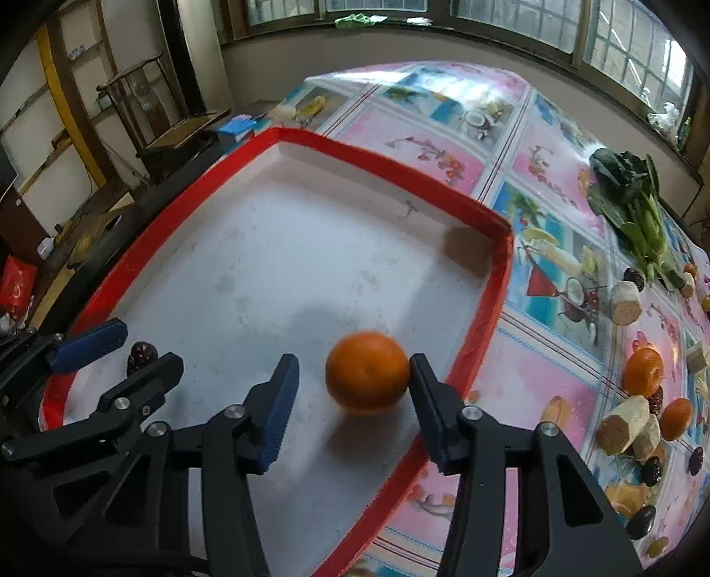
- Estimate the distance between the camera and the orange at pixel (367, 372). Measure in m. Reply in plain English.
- Estimated at 0.098 metres.
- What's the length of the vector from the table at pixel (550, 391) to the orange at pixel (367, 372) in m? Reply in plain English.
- I get 0.110 metres.
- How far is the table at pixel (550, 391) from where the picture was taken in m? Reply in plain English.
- It's roughly 0.116 metres from the lens.
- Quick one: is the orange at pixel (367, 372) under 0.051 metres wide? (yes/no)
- yes
